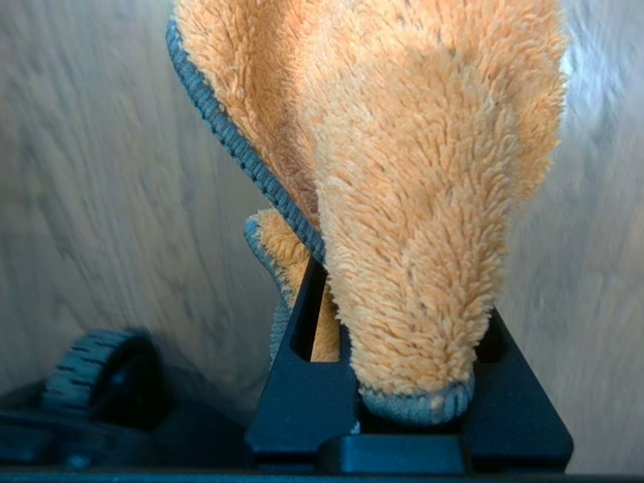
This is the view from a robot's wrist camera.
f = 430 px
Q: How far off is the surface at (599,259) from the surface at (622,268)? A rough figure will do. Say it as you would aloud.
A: One inch.
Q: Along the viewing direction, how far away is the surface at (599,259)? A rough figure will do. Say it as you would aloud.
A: Sixteen inches.
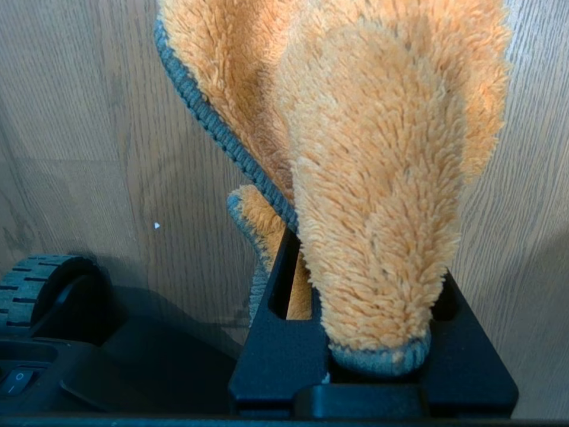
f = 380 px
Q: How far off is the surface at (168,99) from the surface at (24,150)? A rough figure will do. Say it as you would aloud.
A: Eight inches.
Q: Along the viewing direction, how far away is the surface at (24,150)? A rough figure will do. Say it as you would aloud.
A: Nineteen inches.
